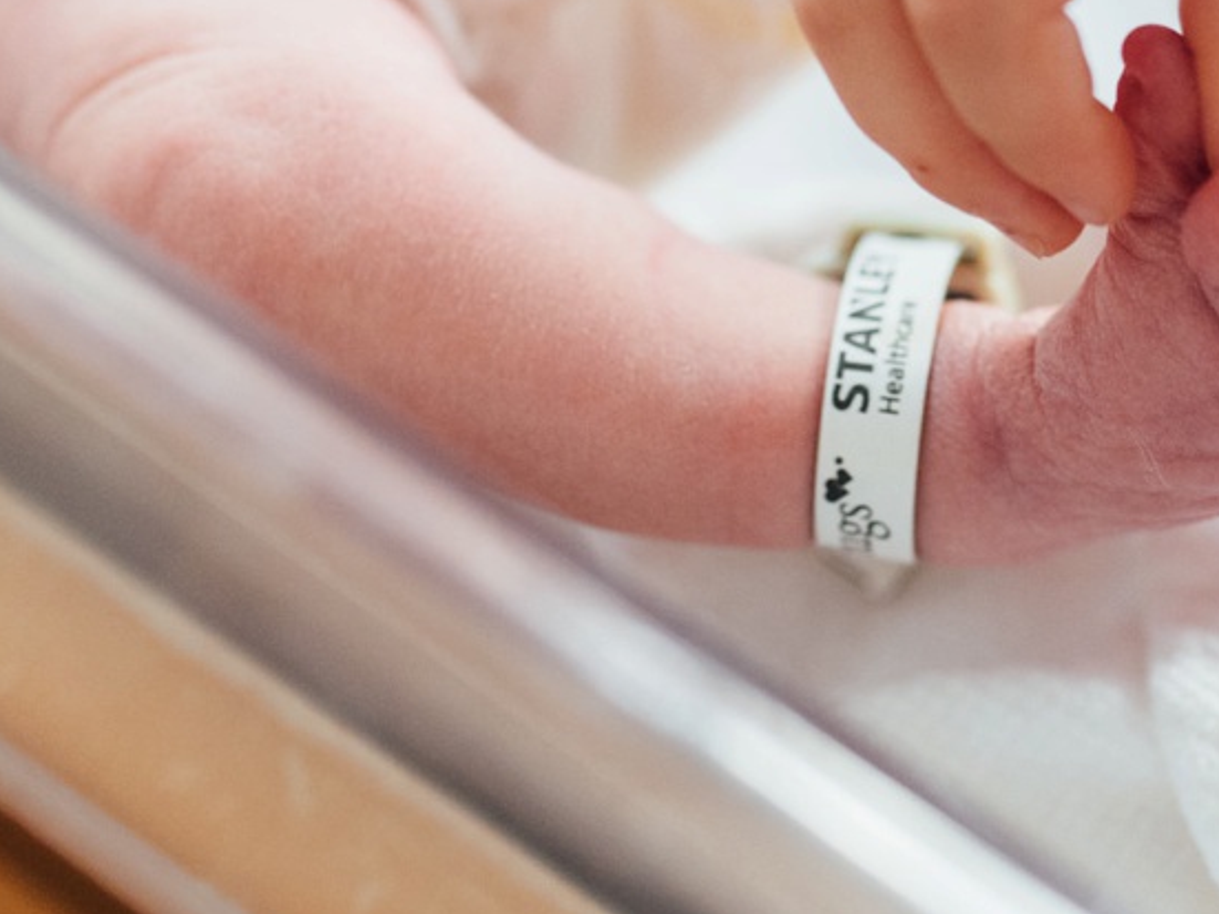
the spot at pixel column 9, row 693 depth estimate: 38 centimetres
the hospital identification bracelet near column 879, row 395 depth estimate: 44 centimetres
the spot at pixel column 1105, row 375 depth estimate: 41 centimetres
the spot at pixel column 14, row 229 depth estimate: 39 centimetres
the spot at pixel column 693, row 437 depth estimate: 44 centimetres
